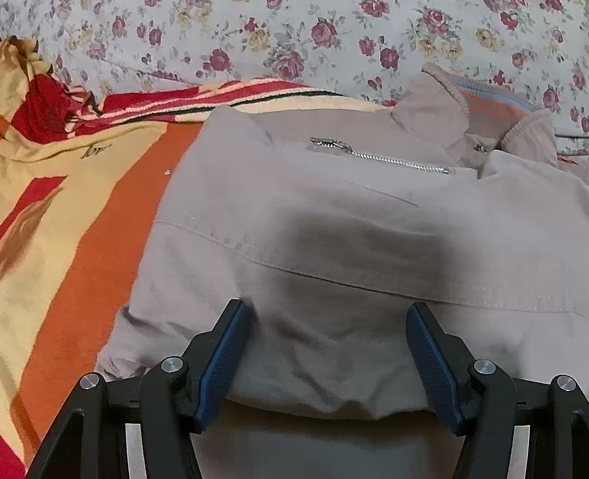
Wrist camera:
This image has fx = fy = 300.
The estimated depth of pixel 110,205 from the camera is 19.1 cm.
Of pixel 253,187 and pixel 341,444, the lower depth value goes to pixel 341,444.
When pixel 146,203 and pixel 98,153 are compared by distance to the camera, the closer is pixel 146,203.
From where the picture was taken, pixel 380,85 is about 25.7 cm away.
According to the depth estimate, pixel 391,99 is 26.3 cm from the camera.
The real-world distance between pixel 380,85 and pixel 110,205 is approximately 25.9 cm.
